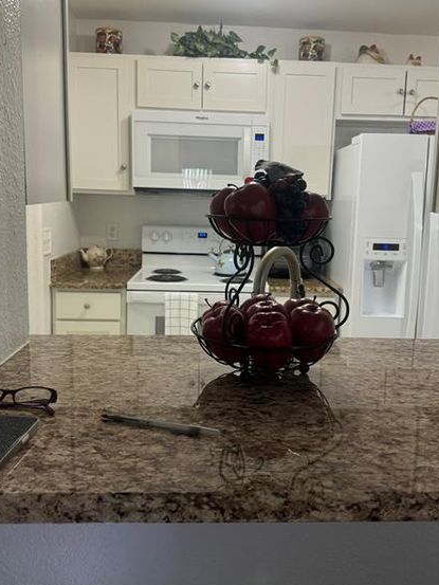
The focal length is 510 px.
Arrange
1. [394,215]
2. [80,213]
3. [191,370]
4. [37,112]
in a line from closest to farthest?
[191,370]
[37,112]
[394,215]
[80,213]

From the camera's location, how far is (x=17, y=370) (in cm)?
88

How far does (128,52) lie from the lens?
3.02 meters

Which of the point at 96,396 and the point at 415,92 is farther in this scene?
the point at 415,92

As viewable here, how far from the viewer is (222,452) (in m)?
0.61

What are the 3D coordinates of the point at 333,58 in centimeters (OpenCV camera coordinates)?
(70, -144, 303)

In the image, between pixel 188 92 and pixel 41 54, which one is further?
pixel 188 92

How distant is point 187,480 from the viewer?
548 millimetres

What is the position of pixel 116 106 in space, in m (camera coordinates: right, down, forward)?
(-0.57, -1.04, 2.81)

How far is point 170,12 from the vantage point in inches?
111

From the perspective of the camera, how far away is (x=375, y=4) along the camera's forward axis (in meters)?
2.59

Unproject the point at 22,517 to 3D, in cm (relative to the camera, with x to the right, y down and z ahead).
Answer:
(-19, 22, 53)

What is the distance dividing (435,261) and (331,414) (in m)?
1.80

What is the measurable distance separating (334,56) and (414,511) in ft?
10.0

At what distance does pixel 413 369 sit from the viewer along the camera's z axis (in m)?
0.91

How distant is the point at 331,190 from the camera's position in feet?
9.79

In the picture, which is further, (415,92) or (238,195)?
(415,92)

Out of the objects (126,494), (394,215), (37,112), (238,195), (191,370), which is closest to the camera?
(126,494)

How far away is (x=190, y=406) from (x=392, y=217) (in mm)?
2002

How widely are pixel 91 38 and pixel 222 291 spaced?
1.74 metres

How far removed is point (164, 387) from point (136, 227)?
2.58 metres

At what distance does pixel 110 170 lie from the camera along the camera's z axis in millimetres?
2884

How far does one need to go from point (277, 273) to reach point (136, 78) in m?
1.36
